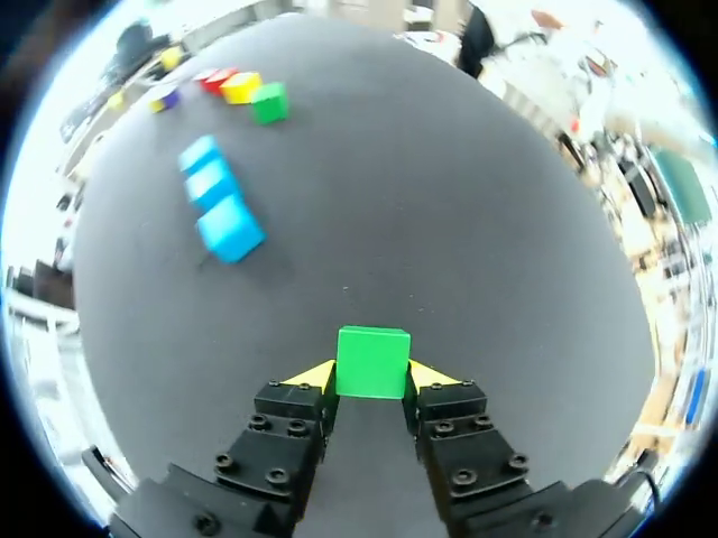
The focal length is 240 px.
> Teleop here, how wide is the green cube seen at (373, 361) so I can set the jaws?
3.2 centimeters
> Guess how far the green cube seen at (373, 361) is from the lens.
9.9 centimeters
